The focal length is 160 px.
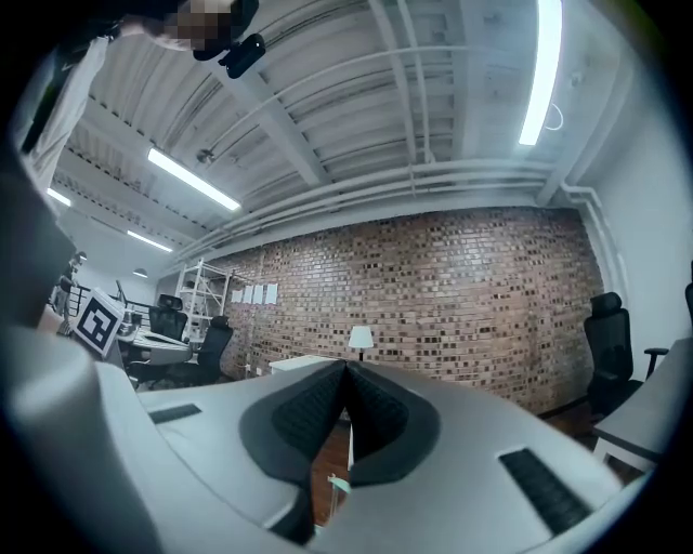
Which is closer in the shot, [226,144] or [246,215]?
[226,144]

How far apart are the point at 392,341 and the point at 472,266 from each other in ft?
3.478

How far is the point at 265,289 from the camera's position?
7.132 ft

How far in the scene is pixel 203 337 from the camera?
2.072 meters

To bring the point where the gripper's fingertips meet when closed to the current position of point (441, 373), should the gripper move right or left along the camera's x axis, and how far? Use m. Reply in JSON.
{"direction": "right", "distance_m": 0.846}

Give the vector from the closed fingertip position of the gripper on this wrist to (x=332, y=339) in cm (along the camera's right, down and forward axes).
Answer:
(-13.7, 60.4, 154.9)

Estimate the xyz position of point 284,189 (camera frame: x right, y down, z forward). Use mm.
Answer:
(-873, -1223, 2048)

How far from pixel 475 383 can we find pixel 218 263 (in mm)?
4474

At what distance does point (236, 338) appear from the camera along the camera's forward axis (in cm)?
216.7

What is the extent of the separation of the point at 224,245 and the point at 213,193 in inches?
80.19

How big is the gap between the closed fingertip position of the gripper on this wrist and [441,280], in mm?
1607

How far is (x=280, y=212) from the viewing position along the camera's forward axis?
1.961m

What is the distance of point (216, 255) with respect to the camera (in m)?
3.063

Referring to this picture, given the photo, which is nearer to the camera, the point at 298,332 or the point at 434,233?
the point at 434,233

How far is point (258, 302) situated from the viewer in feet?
7.115

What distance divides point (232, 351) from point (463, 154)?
3857 mm

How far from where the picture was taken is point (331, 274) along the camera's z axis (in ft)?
6.138

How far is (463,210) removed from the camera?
4.943ft

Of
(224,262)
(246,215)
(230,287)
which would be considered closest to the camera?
(246,215)

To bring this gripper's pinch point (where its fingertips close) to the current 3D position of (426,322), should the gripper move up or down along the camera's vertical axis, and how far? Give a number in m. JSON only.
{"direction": "down", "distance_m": 0.370}

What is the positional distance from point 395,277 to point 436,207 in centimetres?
94.6

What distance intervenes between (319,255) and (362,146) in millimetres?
1342

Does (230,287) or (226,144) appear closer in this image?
(226,144)

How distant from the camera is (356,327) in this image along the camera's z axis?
1.326 m

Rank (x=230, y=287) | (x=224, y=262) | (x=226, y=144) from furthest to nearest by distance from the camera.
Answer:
1. (x=224, y=262)
2. (x=230, y=287)
3. (x=226, y=144)

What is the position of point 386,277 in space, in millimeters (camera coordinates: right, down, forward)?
(403, 5, 1638)

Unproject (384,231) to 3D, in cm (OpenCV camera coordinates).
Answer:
(43.3, -52.1, 178.0)
